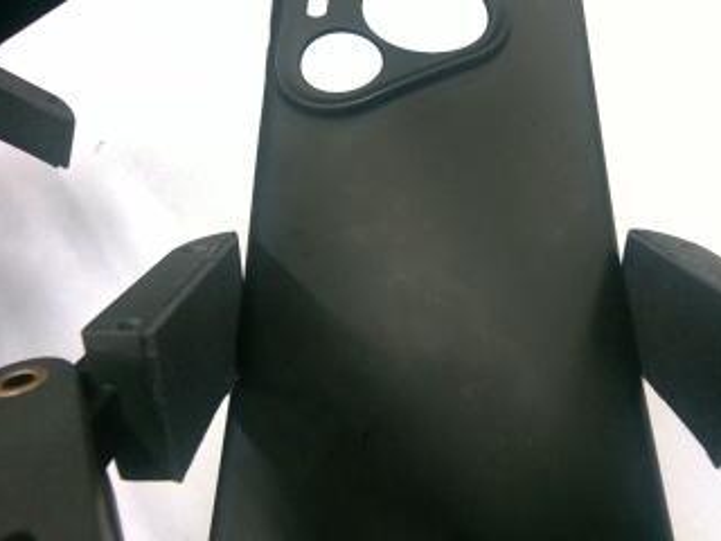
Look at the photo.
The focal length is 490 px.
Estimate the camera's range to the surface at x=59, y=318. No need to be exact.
0.24 m.
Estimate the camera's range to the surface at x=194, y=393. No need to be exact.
0.08 m.
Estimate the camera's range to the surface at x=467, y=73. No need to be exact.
0.10 m.
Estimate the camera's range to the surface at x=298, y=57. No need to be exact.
0.10 m.
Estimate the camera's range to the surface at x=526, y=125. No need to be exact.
0.10 m.
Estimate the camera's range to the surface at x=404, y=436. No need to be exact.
0.08 m.
